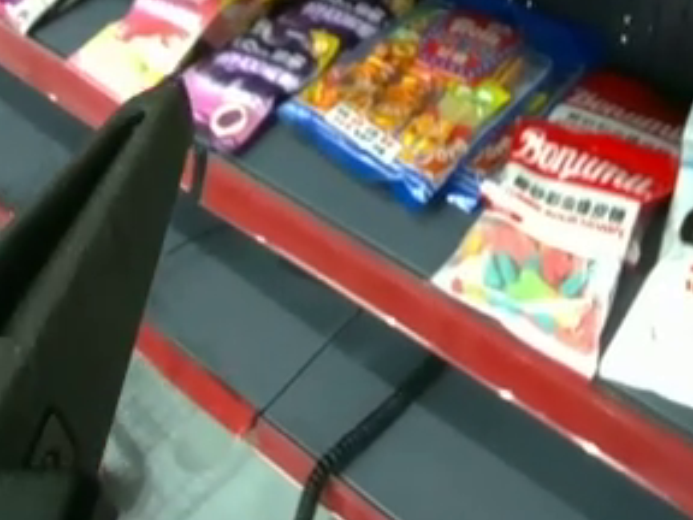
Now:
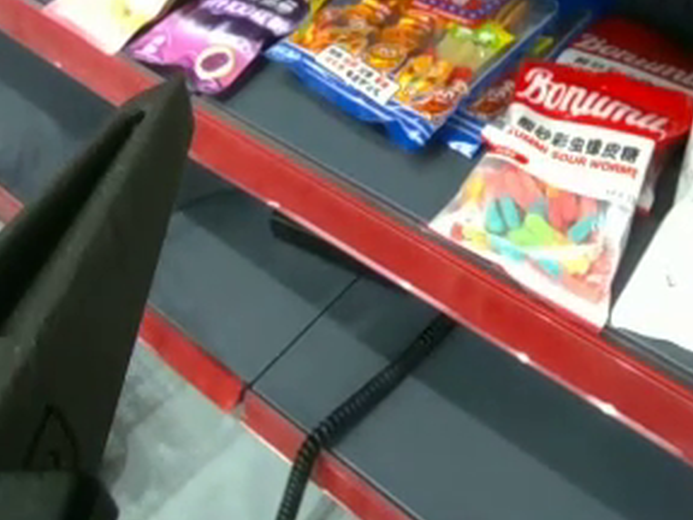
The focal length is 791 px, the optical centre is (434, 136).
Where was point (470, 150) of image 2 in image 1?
[469, 205]
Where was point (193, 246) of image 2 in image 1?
[204, 275]
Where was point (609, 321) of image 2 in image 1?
[598, 372]
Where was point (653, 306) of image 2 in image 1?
[638, 358]
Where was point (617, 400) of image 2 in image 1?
[599, 440]
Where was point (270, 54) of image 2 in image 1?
[282, 111]
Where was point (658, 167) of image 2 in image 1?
[643, 226]
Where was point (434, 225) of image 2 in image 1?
[436, 279]
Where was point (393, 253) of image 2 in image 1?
[392, 299]
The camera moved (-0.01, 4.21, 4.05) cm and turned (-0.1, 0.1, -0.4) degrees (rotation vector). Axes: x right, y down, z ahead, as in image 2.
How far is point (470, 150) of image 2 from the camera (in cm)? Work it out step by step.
In image 1: (469, 205)
Lens distortion: small
Corrected for the turn = (469, 205) rotated by (0.1, -0.1, 0.4) degrees = (467, 204)
Disparity in y = 204 - 150 = 54 px
Pixels from centre = 204 - 136 = 68 px
Depth = (focal length * move down - pixels from centre * move ahead) / disparity = (791 * 4.21 - 68 * 4.05) / 54 = (3330.11 - 275.4) / 54 = 3054.71 / 54 = 56.6 cm
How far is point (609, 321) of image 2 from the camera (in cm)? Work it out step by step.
In image 1: (598, 372)
Lens distortion: small
Corrected for the turn = (598, 372) rotated by (0.1, -0.1, 0.4) degrees = (595, 372)
Disparity in y = 372 - 321 = 51 px
Pixels from centre = 372 - 136 = 236 px
Depth = (focal length * move down - pixels from centre * move ahead) / disparity = (791 * 4.21 - 236 * 4.05) / 51 = (3330.11 - 955.8) / 51 = 2374.31 / 51 = 46.6 cm
